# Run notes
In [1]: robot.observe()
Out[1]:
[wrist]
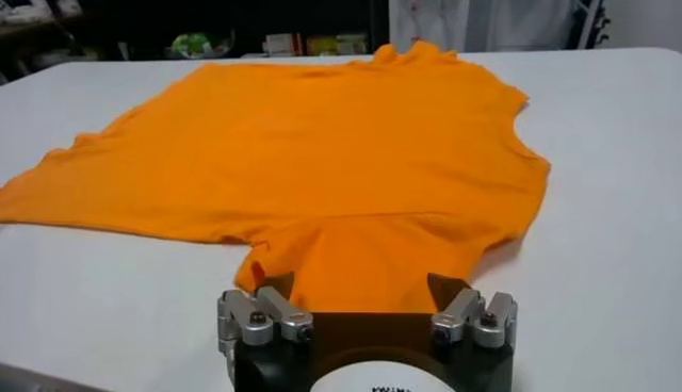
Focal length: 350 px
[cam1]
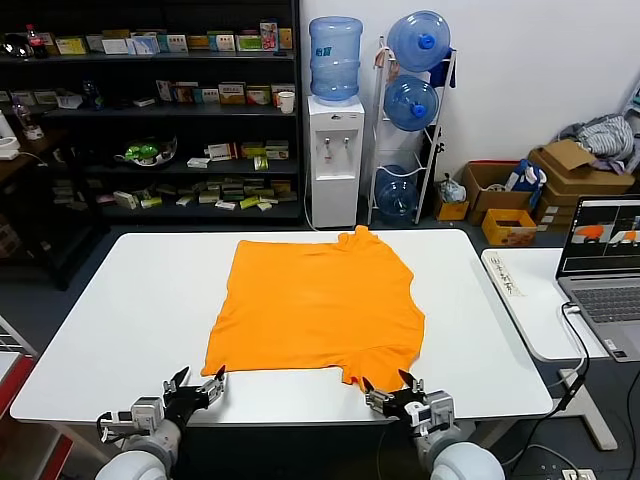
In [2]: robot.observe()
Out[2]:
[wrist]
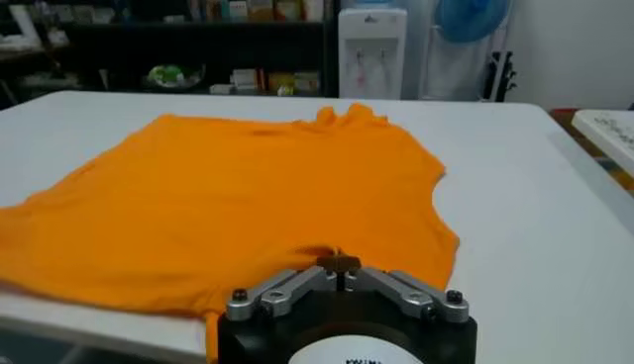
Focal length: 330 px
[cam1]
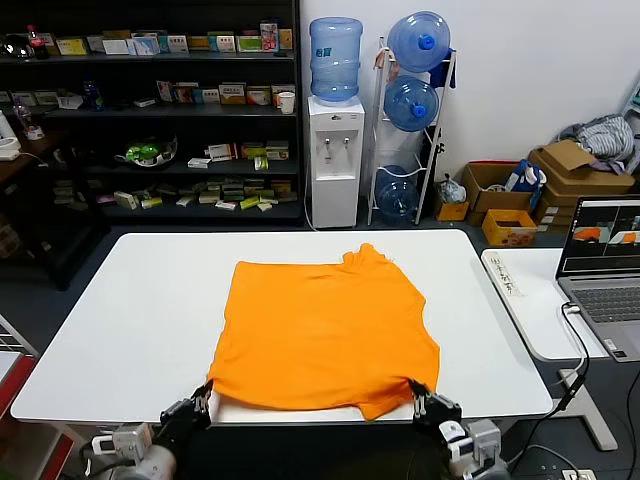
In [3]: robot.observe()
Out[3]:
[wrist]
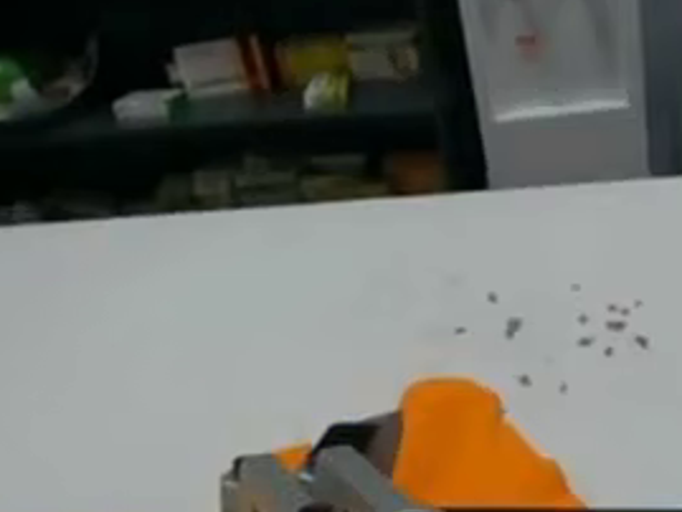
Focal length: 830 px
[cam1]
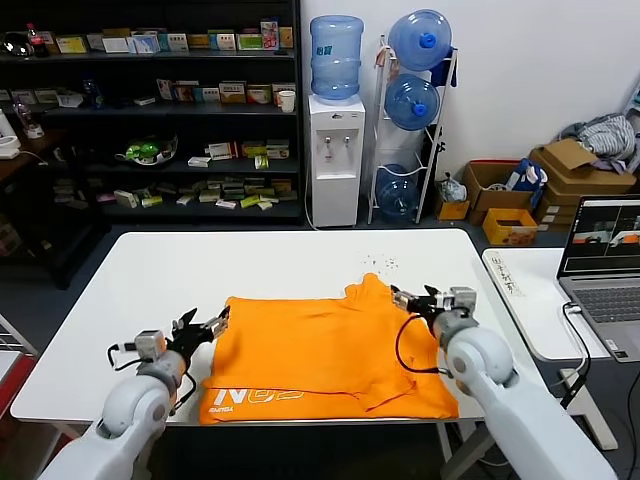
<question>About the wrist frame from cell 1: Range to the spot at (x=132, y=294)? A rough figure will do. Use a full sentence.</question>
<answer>The spot at (x=132, y=294) is at a depth of 25 cm.</answer>
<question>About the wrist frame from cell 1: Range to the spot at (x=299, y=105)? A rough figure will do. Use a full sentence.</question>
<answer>The distance between the camera and the spot at (x=299, y=105) comes out to 48 cm.</answer>
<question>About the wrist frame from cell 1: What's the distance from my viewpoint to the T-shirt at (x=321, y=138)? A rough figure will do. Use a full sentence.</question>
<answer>The z-distance from the camera to the T-shirt at (x=321, y=138) is 40 cm.</answer>
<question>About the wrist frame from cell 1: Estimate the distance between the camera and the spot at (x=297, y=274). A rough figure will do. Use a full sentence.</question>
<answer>The depth of the spot at (x=297, y=274) is 25 cm.</answer>
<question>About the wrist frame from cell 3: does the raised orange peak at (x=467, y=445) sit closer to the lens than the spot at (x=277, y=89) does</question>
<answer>yes</answer>
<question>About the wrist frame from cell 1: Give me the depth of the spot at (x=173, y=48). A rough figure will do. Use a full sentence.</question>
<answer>From where the picture was taken, the spot at (x=173, y=48) is about 177 cm away.</answer>
